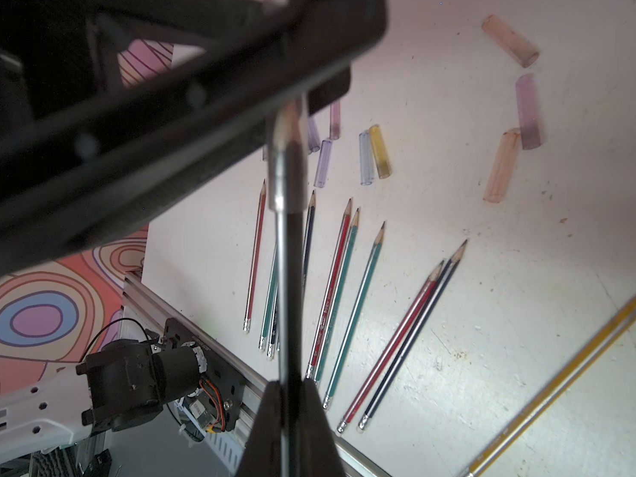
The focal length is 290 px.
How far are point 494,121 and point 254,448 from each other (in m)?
0.26

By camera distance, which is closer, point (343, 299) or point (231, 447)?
point (343, 299)

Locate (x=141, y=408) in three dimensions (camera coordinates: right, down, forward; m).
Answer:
(-0.206, 0.184, 0.323)

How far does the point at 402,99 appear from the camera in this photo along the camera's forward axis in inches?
10.91

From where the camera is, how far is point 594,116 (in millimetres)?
204

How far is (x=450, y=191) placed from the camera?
249 mm

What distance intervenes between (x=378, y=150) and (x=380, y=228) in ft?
0.23

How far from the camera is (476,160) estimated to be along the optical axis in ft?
0.79

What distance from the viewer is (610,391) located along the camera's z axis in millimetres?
192

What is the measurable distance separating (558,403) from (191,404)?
16.33 inches

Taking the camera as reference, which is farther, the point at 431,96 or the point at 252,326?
the point at 252,326

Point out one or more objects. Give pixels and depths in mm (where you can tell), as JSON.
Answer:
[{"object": "yellow pencil", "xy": [565, 384], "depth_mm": 203}, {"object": "bare pencils", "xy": [358, 304], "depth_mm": 287}, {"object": "held pencil", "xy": [288, 286]}, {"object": "clear protective cover", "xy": [284, 167]}]

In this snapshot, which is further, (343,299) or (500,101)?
(343,299)

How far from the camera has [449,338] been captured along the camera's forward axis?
24.2cm

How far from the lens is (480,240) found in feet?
0.77

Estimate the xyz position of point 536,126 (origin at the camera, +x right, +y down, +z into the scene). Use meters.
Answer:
(0.156, -0.075, 0.220)

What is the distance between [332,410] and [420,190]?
0.22 metres

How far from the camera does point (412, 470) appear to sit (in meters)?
0.25
